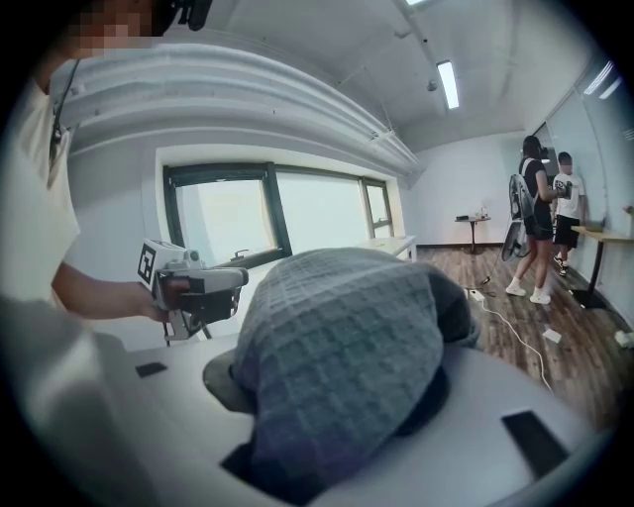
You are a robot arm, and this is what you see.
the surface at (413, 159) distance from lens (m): 2.37
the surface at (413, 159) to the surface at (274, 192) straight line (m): 2.76
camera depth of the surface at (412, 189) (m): 3.46
